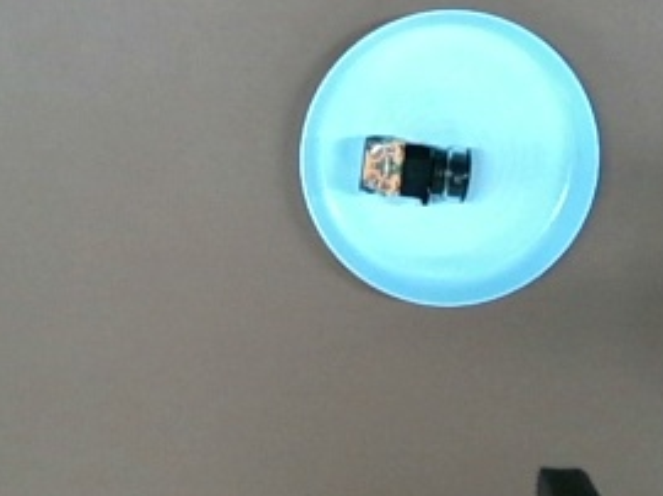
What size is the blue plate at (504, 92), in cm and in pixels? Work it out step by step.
Real size ~ 18.6 cm
Edge pixels: (300, 158), (597, 158)
Size in pixels = 597 - 300 = 297 px
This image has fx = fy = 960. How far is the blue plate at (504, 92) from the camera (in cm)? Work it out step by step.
Distance = focal length * real size / size in pixels = 960 * 18.6 / 297 = 60.1 cm
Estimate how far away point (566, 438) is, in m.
0.630
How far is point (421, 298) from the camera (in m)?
0.607
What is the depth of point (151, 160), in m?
0.615
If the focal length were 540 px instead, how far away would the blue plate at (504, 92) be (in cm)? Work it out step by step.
Distance = focal length * real size / size in pixels = 540 * 18.6 / 297 = 33.8 cm
